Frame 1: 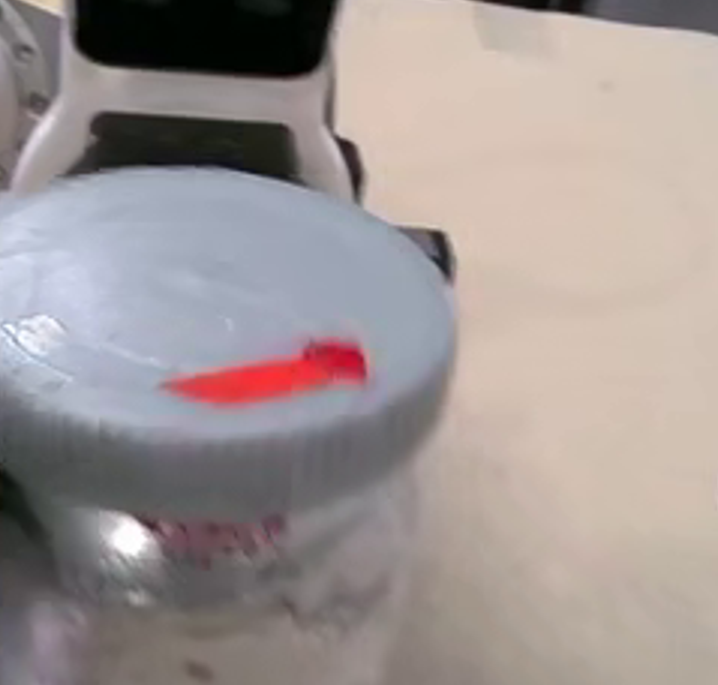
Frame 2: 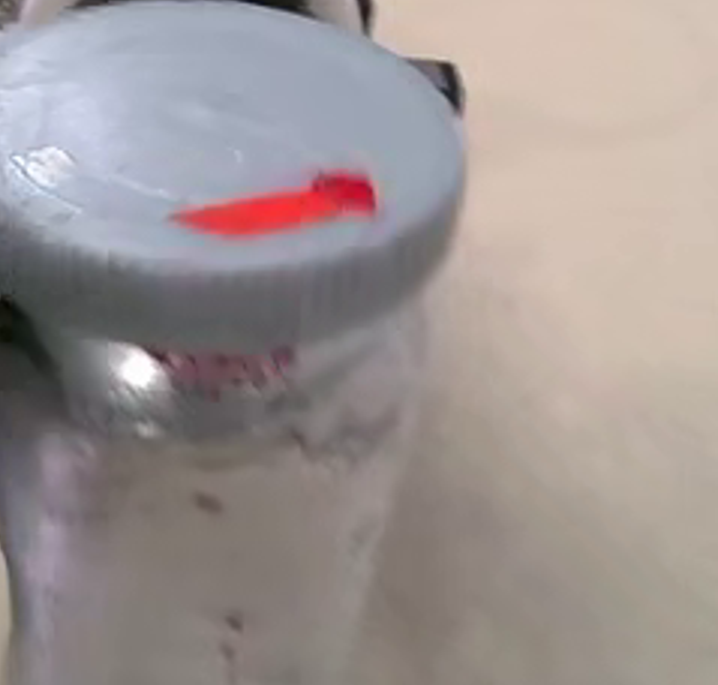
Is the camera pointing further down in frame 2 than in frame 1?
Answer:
Yes.
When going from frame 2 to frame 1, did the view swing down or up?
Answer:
Up.
